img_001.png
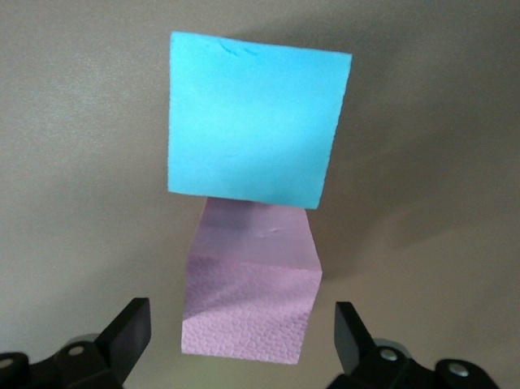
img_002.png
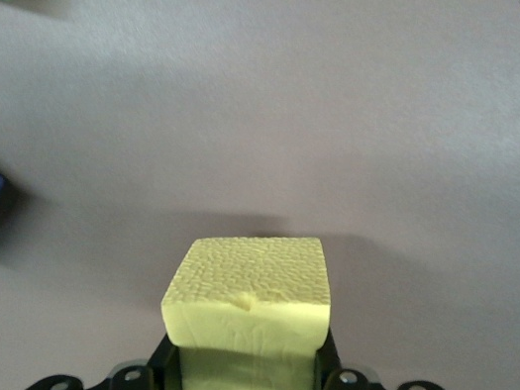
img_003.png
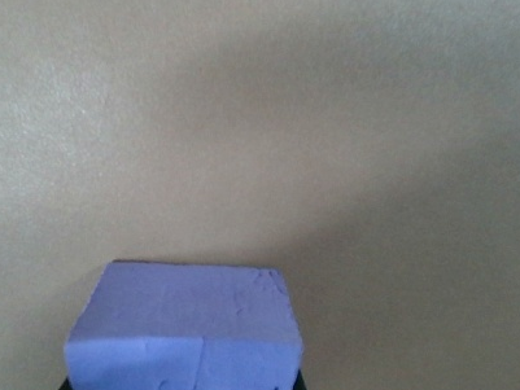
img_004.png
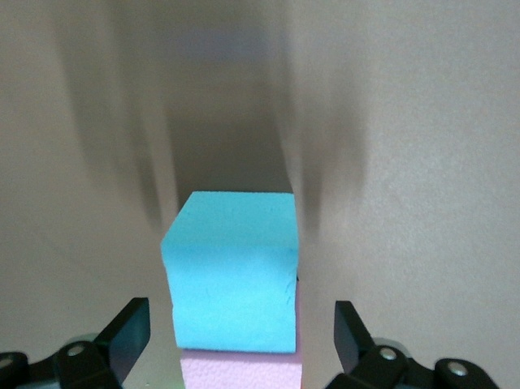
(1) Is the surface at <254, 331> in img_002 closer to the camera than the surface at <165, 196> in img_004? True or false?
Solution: True
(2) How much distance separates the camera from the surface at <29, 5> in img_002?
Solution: 217 millimetres
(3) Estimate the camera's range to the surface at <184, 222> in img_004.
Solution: 151 millimetres
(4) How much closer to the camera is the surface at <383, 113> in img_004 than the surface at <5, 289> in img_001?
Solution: 68 millimetres
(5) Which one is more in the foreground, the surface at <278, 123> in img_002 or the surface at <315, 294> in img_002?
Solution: The surface at <315, 294> in img_002
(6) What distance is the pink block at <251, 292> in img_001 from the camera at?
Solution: 138 millimetres
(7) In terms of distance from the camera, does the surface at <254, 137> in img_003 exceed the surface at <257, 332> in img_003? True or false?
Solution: True
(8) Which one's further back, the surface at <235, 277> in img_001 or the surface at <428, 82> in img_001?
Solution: The surface at <428, 82> in img_001
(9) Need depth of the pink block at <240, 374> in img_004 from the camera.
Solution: 152 millimetres
